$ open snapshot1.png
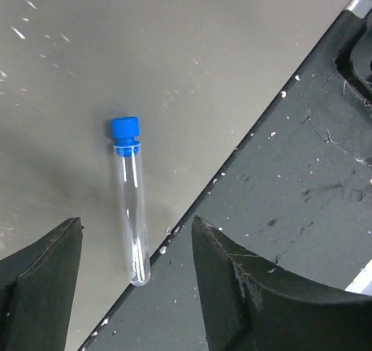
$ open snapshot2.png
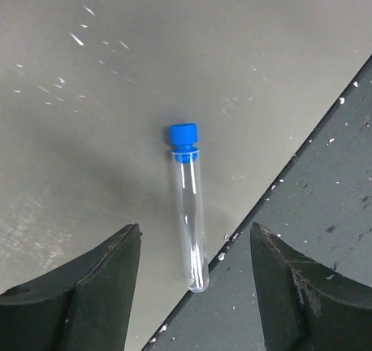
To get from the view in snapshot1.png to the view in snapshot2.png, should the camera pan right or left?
left

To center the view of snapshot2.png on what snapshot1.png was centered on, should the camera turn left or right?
right

